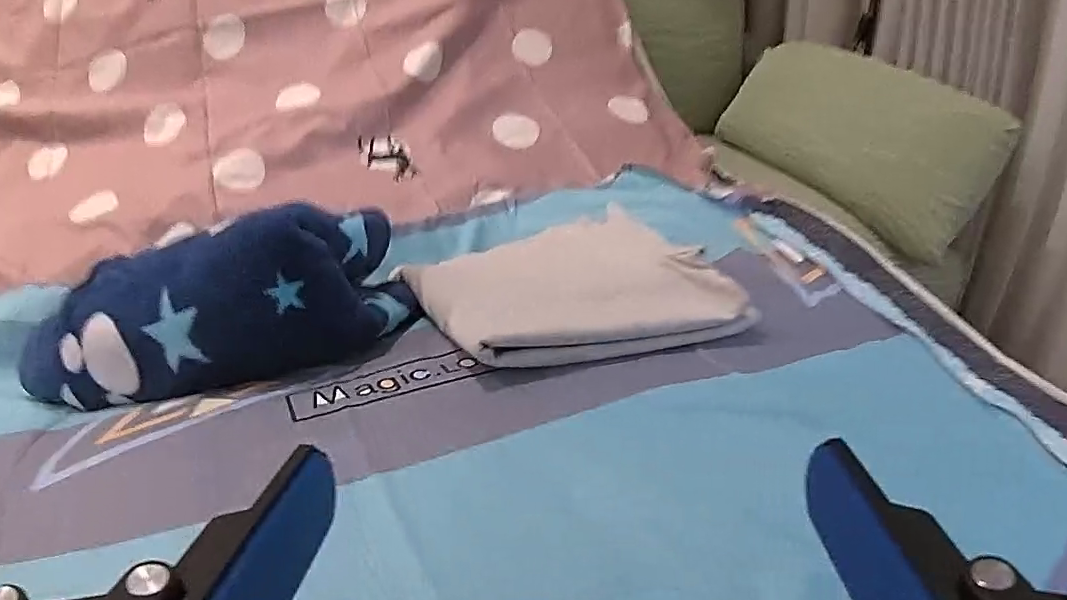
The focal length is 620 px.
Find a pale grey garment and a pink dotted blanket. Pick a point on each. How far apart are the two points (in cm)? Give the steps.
Pale grey garment: pixel (591, 289), depth ≈ 46.0 cm
Pink dotted blanket: pixel (408, 50), depth ≈ 86.6 cm
Difference across the image ≈ 44.3 cm
Depth difference = 86.6 - 46.0 = 40.6 cm
Straight-line distance = sqrt(difference across the image^2 + depth difference^2) = sqrt(44.3^2 + 40.6^2) = 60.1 cm
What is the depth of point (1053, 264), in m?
0.872
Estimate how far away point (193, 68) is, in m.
0.757
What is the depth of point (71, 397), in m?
0.372
